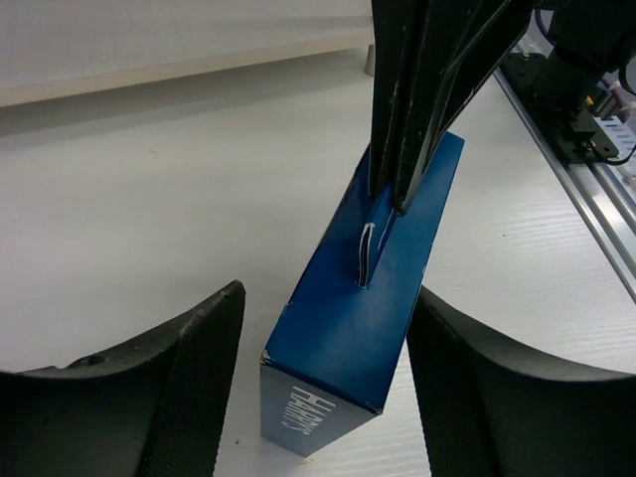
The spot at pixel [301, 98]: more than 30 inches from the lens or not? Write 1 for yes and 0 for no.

0

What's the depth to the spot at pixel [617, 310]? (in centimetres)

About 33.2 centimetres.

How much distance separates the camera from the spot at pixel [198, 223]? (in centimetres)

About 34.5 centimetres.

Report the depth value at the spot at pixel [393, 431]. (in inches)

About 10.4 inches.

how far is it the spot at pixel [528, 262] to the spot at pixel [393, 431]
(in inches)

About 7.8 inches.

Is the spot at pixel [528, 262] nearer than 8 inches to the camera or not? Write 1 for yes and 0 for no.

0

